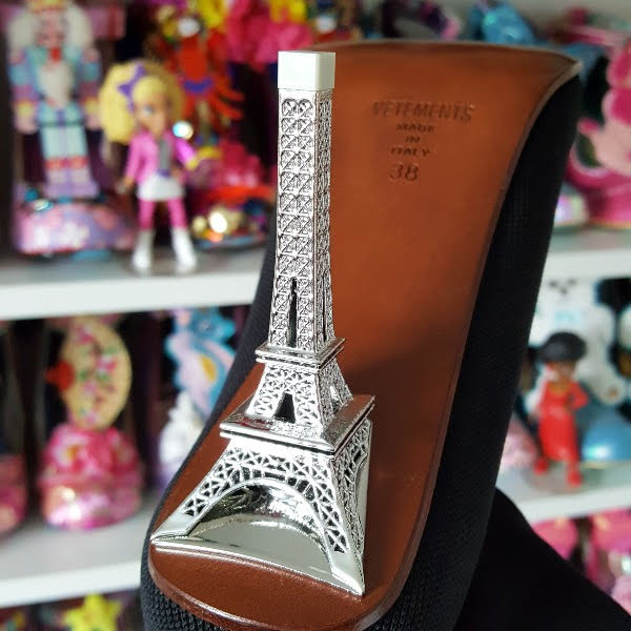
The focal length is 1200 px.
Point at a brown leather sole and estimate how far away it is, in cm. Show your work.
Location: (388, 303)
Edge pixels: (283, 627), (472, 46)
Size in the image = sqrt((472 - 283)^2 + (627 - 46)^2) = 611 px
True size ≈ 14.3 cm
Depth = focal length * true size / size in the image = 1200 * 14.3 / 611 = 28.1 cm
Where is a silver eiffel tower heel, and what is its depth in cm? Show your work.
Location: (299, 385)
Edge pixels: (282, 566), (316, 53)
Size in the image = sqrt((316 - 282)^2 + (566 - 53)^2) = 514 px
True size ≈ 10.6 cm
Depth = focal length * true size / size in the image = 1200 * 10.6 / 514 = 24.7 cm
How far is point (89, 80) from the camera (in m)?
0.382
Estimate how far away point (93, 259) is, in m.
0.392
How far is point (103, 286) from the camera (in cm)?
37.0
